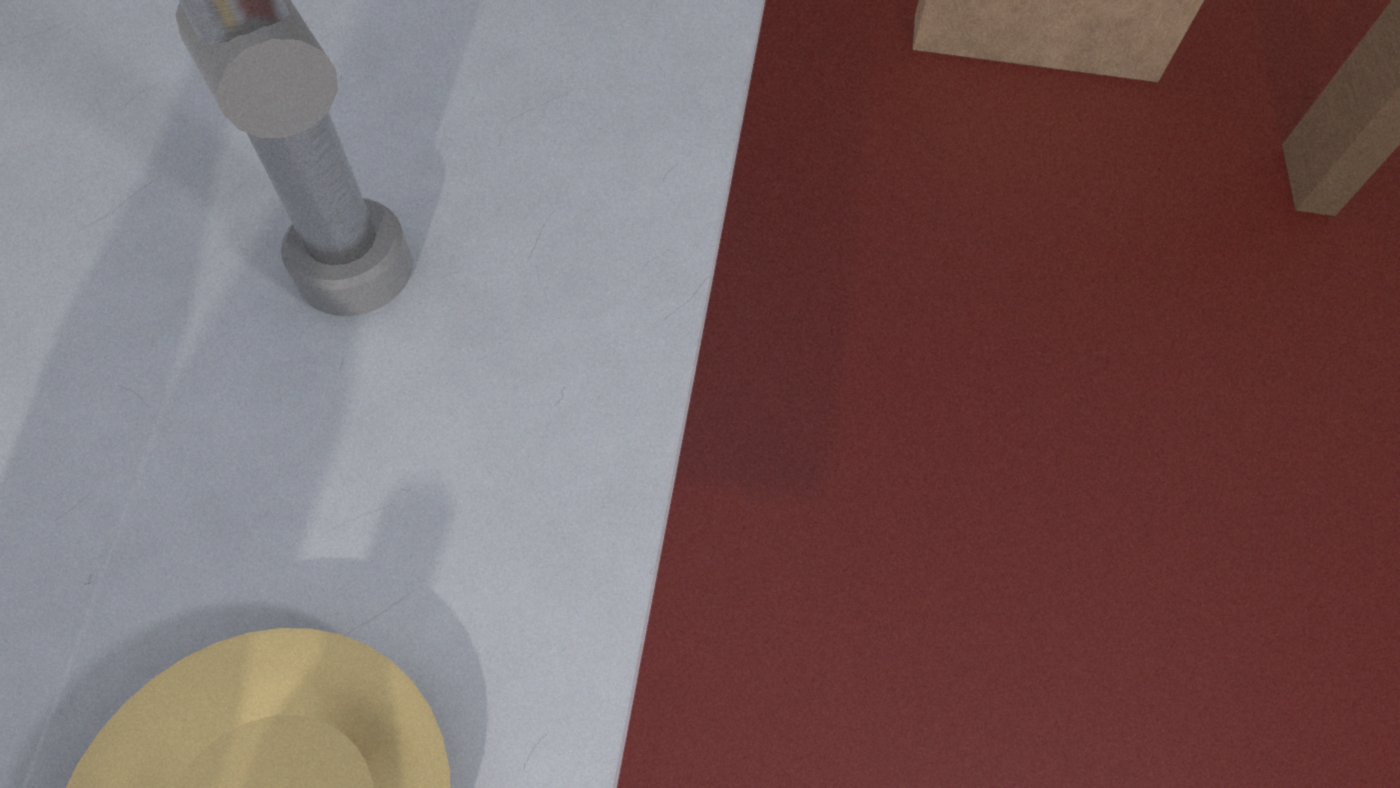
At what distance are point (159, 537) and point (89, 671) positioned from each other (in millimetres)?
74

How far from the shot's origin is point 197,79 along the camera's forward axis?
702 mm

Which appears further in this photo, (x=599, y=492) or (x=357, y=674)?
(x=599, y=492)

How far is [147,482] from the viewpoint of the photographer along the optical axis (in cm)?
54.1

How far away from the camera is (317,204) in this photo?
53.3 centimetres

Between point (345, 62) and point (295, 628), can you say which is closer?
point (295, 628)

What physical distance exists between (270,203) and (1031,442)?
1.193 m

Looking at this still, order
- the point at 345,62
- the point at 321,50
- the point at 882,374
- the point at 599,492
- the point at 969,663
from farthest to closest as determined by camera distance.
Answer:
the point at 882,374, the point at 969,663, the point at 345,62, the point at 599,492, the point at 321,50

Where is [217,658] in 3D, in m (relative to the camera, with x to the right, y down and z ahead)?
(-0.237, 0.130, 0.474)

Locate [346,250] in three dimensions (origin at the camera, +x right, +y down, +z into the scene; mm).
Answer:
(-209, -85, 570)

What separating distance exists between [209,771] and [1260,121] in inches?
81.41

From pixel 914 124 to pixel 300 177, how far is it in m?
1.524

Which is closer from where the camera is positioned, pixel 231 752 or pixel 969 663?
pixel 231 752

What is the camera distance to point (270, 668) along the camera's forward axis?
478mm

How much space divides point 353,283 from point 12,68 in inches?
14.28

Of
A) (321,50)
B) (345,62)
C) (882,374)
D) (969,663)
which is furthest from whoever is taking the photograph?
(882,374)

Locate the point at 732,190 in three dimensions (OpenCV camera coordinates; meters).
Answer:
(0.059, -0.368, 1.747)

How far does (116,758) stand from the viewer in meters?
0.452

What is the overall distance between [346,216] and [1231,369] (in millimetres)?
1492

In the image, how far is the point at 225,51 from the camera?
0.436m

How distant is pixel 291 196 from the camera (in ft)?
1.731

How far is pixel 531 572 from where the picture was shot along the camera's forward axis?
0.522 metres

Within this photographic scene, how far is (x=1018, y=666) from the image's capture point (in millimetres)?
1326
